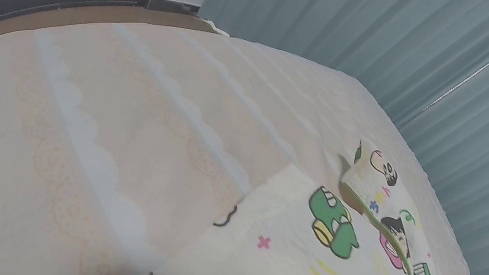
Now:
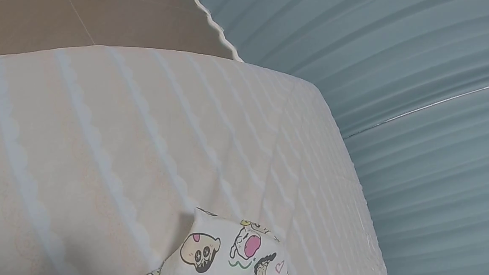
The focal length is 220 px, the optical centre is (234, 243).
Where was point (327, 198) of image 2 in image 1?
[409, 184]
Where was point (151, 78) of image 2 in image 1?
[219, 50]
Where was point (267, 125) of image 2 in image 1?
[339, 106]
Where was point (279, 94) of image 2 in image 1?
[334, 82]
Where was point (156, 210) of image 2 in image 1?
[270, 174]
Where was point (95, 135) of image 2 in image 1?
[174, 86]
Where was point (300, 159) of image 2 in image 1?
[377, 142]
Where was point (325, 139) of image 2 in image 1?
[386, 127]
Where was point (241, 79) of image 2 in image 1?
[299, 65]
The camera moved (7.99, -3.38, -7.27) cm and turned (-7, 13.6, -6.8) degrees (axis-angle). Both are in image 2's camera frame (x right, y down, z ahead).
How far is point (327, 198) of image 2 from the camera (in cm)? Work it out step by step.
In image 1: (409, 184)
Lens distortion: too large to triangulate
Depth by eye ≈ 62.3 cm
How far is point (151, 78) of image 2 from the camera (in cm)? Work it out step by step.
In image 1: (219, 50)
Lens distortion: too large to triangulate
Depth by eye ≈ 25.1 cm
